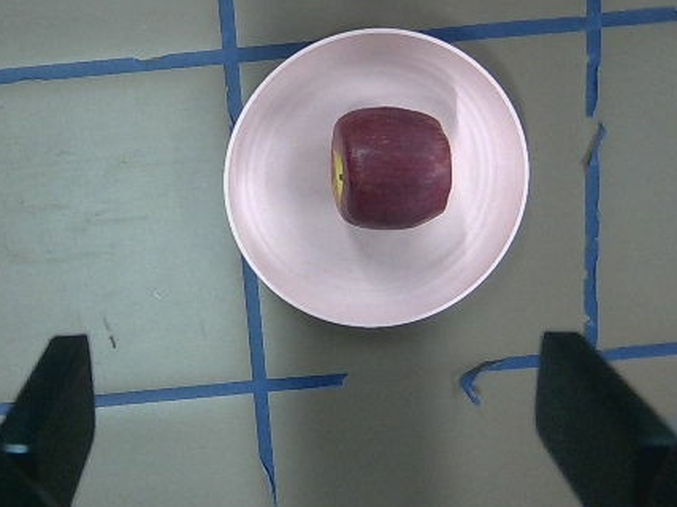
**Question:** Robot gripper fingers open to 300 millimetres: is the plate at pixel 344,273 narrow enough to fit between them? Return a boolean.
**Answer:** true

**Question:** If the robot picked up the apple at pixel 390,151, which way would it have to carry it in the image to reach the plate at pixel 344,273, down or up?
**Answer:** down

